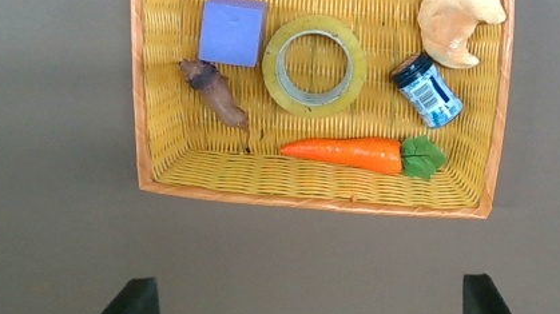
To look directly at the carrot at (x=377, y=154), should a person facing the camera head-on turn right or left?
=> Left
Would turning the camera right reduce the error in centring the carrot?
=> Yes
